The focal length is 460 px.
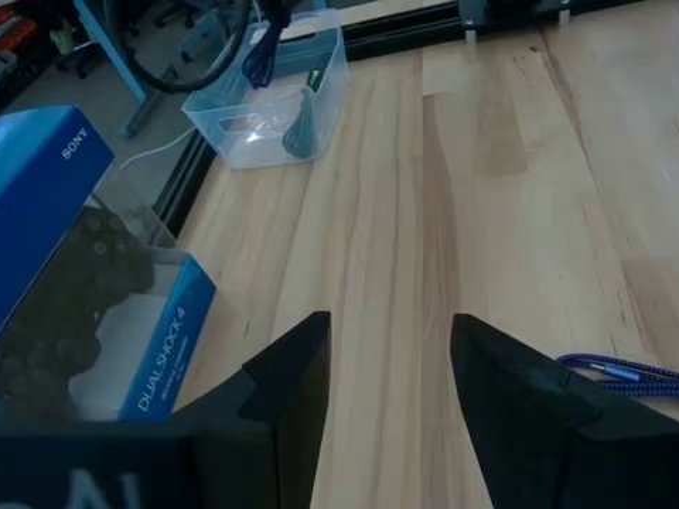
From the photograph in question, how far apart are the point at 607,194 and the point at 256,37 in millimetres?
462

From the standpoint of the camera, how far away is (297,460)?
0.234 feet

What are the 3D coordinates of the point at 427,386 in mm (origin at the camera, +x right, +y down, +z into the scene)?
(57, 84, 289)

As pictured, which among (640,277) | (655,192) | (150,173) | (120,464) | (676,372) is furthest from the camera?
(150,173)

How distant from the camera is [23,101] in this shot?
342.7 centimetres

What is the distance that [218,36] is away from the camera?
3.223 metres

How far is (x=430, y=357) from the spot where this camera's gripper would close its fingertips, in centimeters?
20.5

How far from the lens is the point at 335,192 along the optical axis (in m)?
0.441

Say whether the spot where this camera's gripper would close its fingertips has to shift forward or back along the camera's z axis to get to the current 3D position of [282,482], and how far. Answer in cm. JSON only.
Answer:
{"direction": "back", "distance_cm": 4.7}

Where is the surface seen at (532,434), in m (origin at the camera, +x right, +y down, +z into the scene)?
(0.030, 0.028, 0.068)

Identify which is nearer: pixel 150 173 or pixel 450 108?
pixel 450 108

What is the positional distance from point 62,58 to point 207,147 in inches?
155.31

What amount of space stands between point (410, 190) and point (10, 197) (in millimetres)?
293

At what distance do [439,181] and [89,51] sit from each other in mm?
3999

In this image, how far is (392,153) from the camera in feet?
1.496

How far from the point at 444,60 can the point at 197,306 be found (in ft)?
1.329

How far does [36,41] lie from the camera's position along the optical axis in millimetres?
3683

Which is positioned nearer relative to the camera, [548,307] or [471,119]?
[548,307]

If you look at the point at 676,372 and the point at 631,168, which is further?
the point at 631,168

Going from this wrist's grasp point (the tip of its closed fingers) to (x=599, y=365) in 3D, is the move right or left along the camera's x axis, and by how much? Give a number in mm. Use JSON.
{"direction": "right", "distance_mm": 137}

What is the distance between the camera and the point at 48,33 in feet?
12.067

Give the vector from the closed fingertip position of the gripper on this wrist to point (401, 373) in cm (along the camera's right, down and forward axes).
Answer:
(2.6, 5.9, 19.2)

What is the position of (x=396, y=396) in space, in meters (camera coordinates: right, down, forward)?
(0.037, 0.091, 0.291)

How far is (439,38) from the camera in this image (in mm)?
573

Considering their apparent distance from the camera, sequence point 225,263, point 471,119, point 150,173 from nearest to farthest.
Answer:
point 225,263 → point 471,119 → point 150,173

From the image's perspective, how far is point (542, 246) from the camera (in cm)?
33.3

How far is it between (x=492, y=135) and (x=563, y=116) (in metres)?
0.066
